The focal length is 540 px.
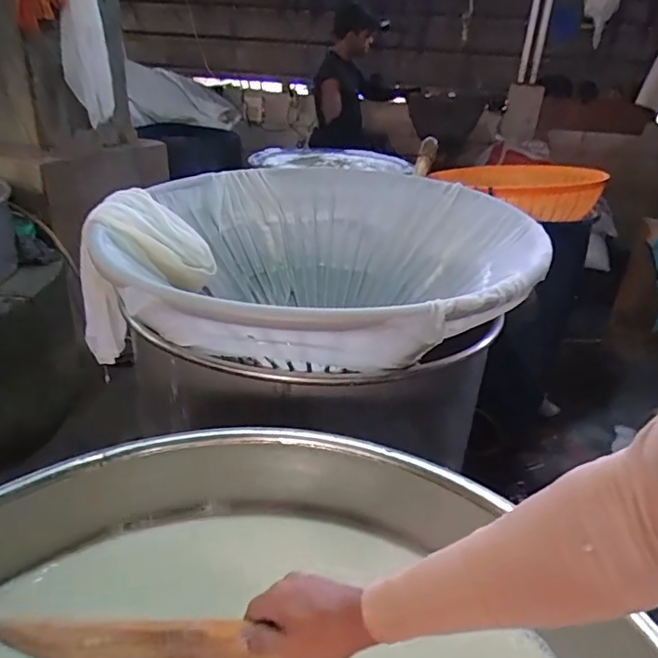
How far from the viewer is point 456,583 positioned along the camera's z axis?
1.364 ft

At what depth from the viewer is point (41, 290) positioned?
5.575 feet

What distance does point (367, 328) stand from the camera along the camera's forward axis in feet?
2.447

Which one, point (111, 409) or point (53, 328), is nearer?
point (53, 328)

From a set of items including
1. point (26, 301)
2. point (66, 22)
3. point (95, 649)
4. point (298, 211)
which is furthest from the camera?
point (66, 22)

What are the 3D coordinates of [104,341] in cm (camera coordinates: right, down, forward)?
(-49.9, 2.8, 119.3)

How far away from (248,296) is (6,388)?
85.2 centimetres

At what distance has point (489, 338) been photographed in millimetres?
961

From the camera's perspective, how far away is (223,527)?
721 millimetres

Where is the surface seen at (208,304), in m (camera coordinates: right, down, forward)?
(-0.170, -0.035, 0.756)

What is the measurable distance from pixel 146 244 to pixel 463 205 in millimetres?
766

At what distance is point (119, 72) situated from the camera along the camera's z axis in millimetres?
2277

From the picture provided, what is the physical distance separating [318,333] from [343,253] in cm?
73.1

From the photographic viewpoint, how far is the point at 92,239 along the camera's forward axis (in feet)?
3.267

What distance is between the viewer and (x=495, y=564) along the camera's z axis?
1.322 feet

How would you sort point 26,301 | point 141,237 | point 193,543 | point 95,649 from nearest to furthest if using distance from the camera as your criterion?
point 95,649 → point 193,543 → point 141,237 → point 26,301

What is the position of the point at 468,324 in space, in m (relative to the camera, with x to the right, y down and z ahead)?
(0.231, -0.007, 0.890)

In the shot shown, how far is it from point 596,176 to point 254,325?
1259mm

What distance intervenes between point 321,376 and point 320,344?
56 millimetres

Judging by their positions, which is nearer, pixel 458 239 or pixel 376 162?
pixel 458 239

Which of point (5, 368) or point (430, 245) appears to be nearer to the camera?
point (430, 245)

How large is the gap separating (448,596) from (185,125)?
2.691 metres

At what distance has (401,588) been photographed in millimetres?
436
